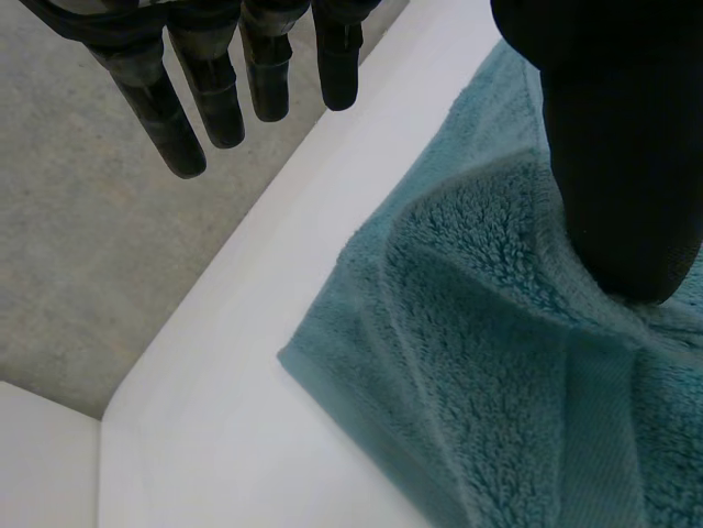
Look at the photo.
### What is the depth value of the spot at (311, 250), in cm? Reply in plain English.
Depth: 39.0 cm.

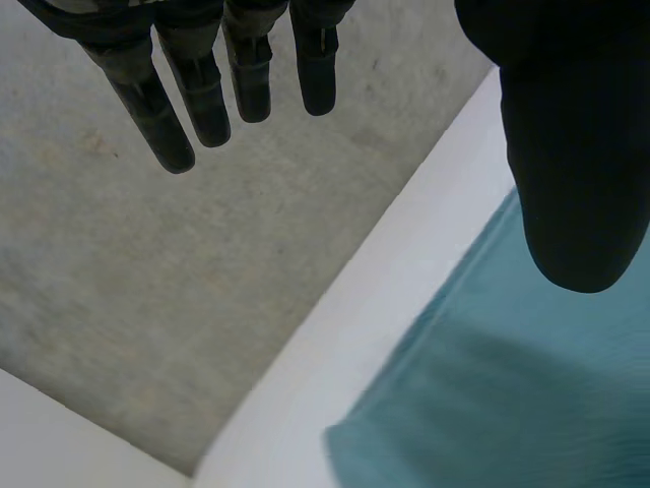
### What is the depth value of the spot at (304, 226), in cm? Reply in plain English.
Depth: 64.5 cm.

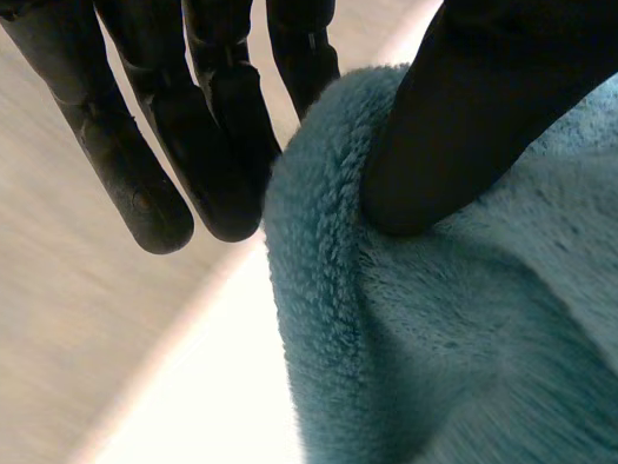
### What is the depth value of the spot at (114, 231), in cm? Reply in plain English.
Depth: 55.5 cm.

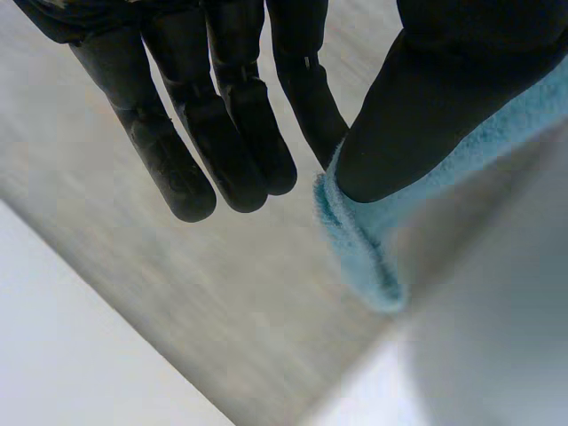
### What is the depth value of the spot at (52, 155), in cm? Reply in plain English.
Depth: 57.4 cm.

